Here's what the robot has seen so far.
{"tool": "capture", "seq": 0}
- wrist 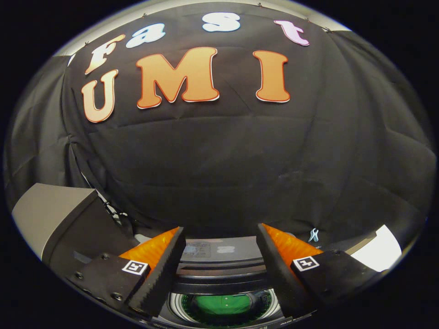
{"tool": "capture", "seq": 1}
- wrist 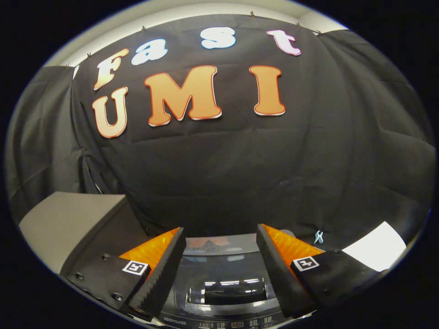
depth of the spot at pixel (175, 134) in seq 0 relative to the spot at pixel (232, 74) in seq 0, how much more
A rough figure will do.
12 cm more distance.
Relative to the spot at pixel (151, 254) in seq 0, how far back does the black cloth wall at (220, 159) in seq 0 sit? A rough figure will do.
Estimated 63 cm.
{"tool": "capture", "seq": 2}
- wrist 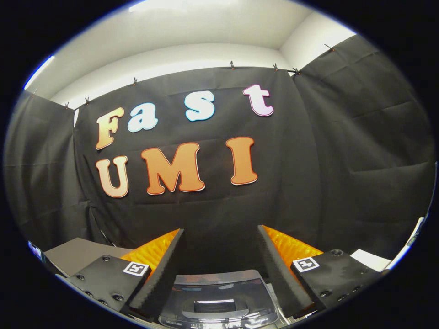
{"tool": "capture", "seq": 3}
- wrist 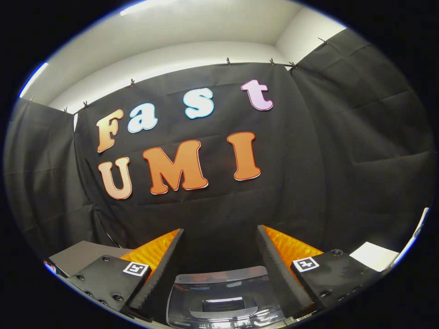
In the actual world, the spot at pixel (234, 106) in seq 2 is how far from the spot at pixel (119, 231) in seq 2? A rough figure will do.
That's roughly 145 cm.
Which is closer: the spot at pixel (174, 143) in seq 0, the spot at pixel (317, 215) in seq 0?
The spot at pixel (174, 143) in seq 0 is nearer.
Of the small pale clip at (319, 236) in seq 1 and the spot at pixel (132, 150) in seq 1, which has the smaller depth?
The spot at pixel (132, 150) in seq 1 is closest.
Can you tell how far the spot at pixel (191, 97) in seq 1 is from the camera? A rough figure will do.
About 67 cm from the camera.
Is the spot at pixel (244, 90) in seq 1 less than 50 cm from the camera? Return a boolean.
false
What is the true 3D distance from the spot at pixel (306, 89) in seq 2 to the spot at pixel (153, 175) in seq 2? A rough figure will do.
Looks like 135 cm.
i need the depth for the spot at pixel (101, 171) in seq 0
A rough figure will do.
87 cm or so.
